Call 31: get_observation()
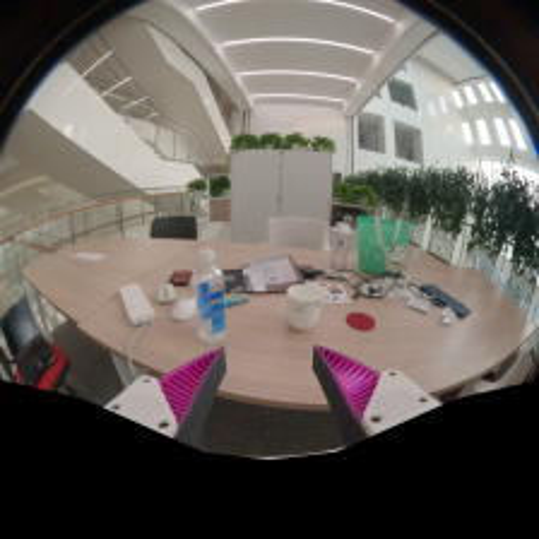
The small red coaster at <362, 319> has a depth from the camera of 55 centimeters.
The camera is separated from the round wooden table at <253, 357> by 41 centimeters.
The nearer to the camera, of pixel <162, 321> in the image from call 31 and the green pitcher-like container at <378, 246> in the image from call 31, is pixel <162, 321> in the image from call 31.
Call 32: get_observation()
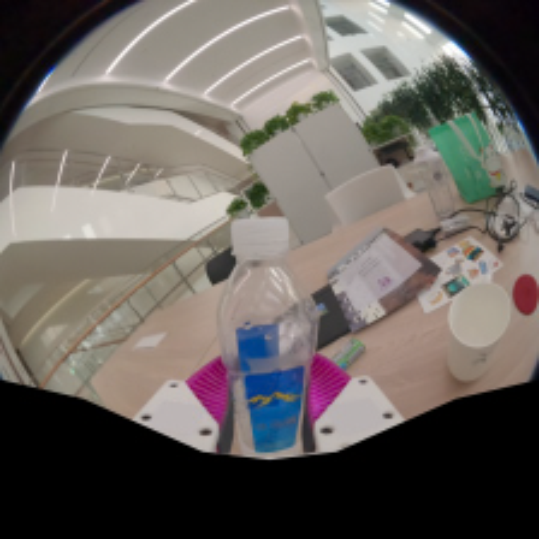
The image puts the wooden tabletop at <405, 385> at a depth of 19 centimeters.
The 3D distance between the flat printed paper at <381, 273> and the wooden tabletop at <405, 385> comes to 27 centimeters.
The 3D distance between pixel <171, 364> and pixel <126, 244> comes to 308 centimeters.
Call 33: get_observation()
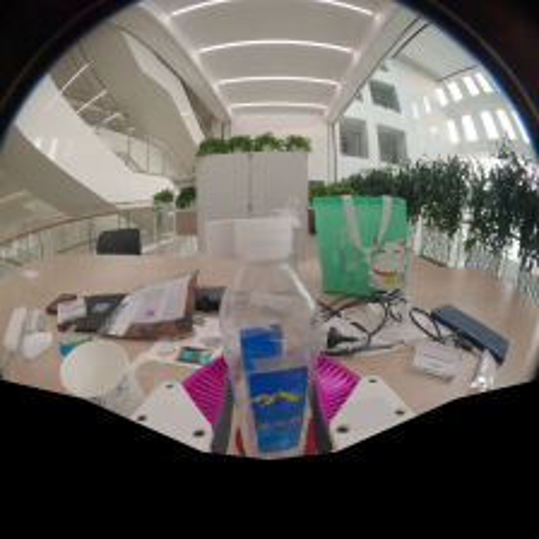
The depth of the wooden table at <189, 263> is 82 centimeters.
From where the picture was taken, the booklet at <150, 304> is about 41 centimeters away.
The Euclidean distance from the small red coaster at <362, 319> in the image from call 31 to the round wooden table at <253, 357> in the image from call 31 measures 33 centimeters.
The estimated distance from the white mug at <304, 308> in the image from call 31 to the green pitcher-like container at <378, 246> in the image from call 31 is 58 centimeters.
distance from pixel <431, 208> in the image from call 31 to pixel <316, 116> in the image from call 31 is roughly 549 centimeters
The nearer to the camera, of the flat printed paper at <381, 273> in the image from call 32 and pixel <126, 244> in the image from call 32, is the flat printed paper at <381, 273> in the image from call 32.
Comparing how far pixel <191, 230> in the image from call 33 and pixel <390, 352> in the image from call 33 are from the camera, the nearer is pixel <390, 352> in the image from call 33.
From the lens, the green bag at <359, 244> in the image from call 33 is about 48 centimeters away.
